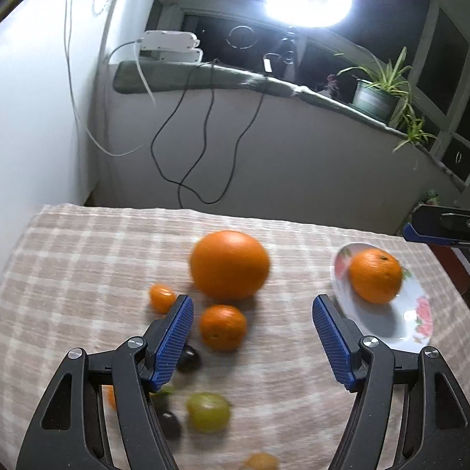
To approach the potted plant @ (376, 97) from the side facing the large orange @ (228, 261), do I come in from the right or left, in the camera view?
left

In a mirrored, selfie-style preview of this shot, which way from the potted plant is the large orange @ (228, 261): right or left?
right

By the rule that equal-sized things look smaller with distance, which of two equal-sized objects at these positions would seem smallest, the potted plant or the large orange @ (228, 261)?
the potted plant

